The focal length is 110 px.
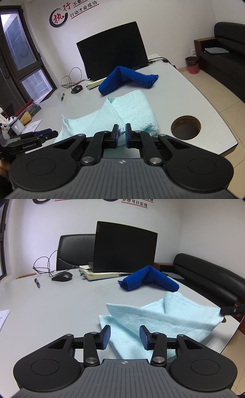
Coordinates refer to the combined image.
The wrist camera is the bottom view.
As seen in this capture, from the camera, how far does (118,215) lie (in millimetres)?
1478

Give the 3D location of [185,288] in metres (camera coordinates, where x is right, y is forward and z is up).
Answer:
(0.262, 0.460, 0.048)

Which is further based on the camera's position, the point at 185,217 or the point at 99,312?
the point at 185,217

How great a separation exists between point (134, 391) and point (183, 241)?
2788 mm

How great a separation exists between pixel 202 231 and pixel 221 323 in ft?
7.64

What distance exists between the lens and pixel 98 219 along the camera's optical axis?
1399 millimetres

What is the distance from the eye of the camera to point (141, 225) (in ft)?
5.64

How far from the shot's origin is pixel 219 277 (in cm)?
136.4

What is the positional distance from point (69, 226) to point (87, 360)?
1.81 m

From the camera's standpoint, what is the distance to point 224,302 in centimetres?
126.2

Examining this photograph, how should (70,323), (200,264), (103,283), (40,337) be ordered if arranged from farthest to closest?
(200,264) > (103,283) > (70,323) > (40,337)

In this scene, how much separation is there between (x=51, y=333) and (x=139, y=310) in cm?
18.2

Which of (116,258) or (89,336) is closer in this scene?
(89,336)

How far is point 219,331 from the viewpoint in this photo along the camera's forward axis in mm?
224

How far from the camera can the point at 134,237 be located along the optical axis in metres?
0.47

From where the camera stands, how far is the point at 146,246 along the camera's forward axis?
510 millimetres

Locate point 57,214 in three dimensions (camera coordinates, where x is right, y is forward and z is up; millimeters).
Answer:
(-979, 1078, 1223)
